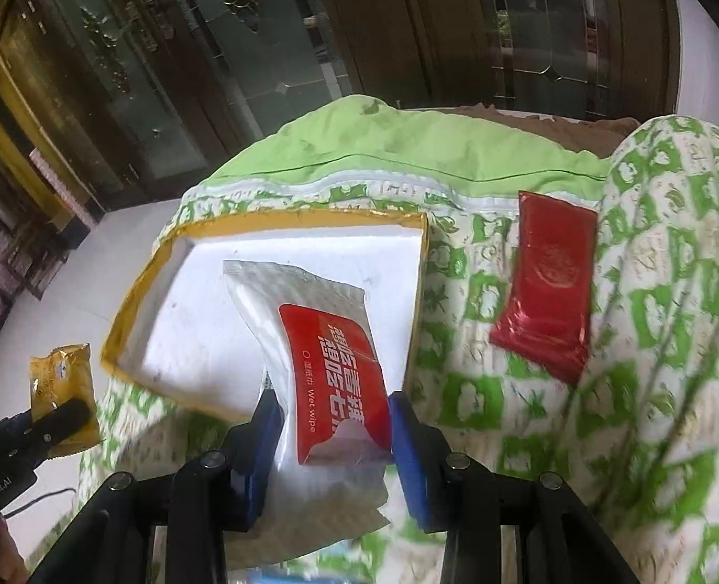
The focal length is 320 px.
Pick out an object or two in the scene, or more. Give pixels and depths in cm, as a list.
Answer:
- tray [137, 315]: 29.3 cm

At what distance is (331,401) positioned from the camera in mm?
98

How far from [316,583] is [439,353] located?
0.187 m

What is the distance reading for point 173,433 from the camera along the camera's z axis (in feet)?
0.743

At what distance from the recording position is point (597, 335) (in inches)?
6.97

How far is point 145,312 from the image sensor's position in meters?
0.303

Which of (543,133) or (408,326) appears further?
(543,133)

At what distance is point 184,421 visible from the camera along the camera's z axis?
0.759ft

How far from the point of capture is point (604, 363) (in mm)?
150

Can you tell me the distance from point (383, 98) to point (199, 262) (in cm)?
81.6

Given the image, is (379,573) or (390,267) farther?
(390,267)

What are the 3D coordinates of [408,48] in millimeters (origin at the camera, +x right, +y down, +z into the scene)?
(154, -687, 709)

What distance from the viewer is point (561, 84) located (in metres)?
0.622

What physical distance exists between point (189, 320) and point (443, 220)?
0.272m

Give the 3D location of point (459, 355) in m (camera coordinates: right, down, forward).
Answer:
(0.072, 0.045, 0.220)

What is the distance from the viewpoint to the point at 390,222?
28.1 centimetres

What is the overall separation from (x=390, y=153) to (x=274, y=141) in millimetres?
171
